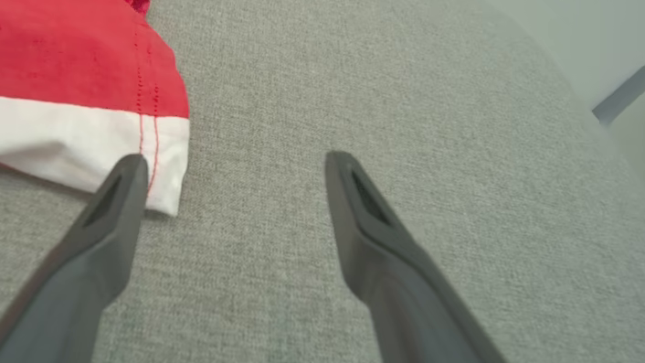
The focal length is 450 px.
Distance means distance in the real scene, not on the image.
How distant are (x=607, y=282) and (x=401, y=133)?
0.356 ft

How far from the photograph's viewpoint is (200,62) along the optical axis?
0.19m

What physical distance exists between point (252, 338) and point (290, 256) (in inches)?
1.21

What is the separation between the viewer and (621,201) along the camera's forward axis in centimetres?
28.8

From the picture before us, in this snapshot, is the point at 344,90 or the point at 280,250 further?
the point at 344,90

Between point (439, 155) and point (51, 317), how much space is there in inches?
7.65

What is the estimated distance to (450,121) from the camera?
0.831 feet

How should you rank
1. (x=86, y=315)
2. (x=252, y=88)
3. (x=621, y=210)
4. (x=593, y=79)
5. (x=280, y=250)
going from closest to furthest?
1. (x=86, y=315)
2. (x=280, y=250)
3. (x=252, y=88)
4. (x=621, y=210)
5. (x=593, y=79)

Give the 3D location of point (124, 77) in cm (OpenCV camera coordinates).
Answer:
(-6.4, -3.4, 13.7)

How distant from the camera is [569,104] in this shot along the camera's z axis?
13.76 inches

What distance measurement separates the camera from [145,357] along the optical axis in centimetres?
12.1

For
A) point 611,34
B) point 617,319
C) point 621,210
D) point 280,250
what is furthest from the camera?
point 611,34

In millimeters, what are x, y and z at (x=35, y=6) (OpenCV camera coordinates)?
(-95, -58, 130)

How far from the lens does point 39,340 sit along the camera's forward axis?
2.35 inches

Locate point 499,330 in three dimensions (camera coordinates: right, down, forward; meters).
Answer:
(0.061, 0.052, 0.183)

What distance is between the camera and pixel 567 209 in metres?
0.25

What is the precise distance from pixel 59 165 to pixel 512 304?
0.17 metres

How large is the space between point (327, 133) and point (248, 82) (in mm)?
42

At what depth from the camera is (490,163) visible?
0.25m

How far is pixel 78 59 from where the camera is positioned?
0.426ft

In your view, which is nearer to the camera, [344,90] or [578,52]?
[344,90]

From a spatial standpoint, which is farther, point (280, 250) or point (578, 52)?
point (578, 52)

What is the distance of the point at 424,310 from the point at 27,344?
0.06 m
